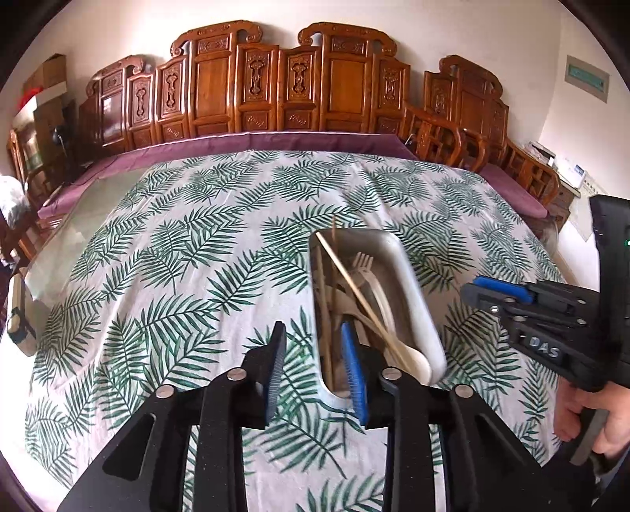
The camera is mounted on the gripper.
Prompt: Depth reading at pixel (380, 145)?
Response: ~39.4 inches

Prompt: Report the point-to-point distance between pixel (494, 275) and pixel (146, 186).
Response: ~31.6 inches

Prompt: depth from camera for pixel (500, 388)
Response: ~8.6 inches

Prompt: What distance separates pixel (146, 186) from the camera?
Response: ~19.2 inches

